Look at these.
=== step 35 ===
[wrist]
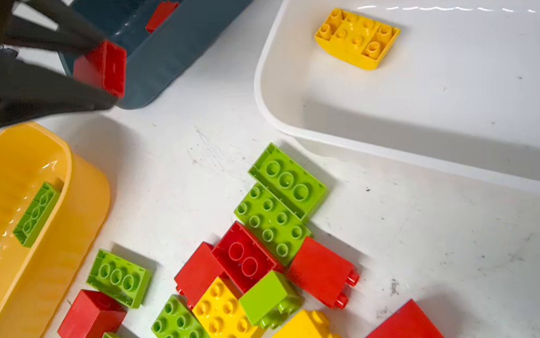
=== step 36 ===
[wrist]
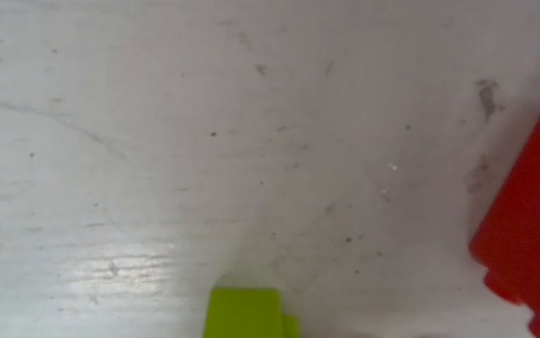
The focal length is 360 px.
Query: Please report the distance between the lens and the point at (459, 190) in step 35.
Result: 25.2 centimeters.
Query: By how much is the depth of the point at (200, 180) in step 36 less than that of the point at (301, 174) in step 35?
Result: 20.0 centimeters.
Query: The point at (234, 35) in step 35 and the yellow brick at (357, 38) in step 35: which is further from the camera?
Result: The point at (234, 35) in step 35.
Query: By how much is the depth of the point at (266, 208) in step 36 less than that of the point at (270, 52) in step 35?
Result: 18.0 centimeters.
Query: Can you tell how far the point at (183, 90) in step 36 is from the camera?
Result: 8.3 centimeters.
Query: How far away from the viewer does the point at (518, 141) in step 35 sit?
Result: 24.7 centimeters.
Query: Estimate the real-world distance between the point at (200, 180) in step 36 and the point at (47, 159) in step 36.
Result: 3.9 centimeters.
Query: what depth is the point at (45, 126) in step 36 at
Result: 8.4 centimeters.
